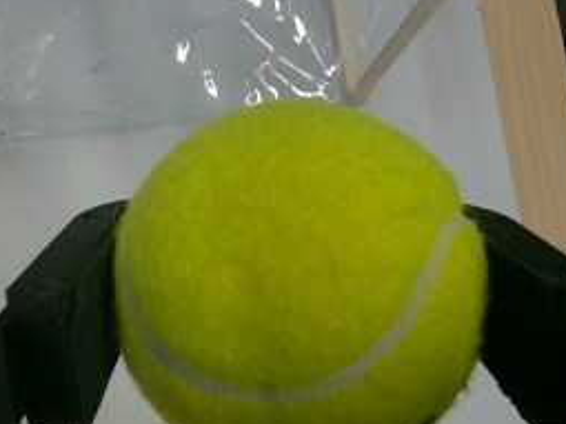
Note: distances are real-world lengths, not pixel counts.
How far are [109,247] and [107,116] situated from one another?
0.682 ft

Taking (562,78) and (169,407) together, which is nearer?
(169,407)

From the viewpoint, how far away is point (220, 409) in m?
0.067

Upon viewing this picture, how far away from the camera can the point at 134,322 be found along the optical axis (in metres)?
0.073

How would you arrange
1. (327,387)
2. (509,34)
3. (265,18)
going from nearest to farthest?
(327,387) → (265,18) → (509,34)

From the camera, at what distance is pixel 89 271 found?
0.071 m

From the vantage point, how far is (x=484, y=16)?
385mm

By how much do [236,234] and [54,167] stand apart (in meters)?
0.222

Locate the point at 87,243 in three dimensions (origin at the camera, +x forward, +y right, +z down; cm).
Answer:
(7.8, -3.2, 0.5)

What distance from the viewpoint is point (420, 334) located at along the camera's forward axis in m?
0.067

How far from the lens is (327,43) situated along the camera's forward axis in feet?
1.044

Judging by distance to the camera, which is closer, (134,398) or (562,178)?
(134,398)

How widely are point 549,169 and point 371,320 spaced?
39.2cm

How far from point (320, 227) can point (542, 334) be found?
0.037 meters

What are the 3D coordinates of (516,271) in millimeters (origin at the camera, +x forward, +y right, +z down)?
(79, 37, 9)

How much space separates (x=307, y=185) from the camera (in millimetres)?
71

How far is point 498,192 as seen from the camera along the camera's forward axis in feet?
1.163

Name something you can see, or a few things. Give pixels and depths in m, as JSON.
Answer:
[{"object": "bag", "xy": [112, 41], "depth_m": 0.271}]
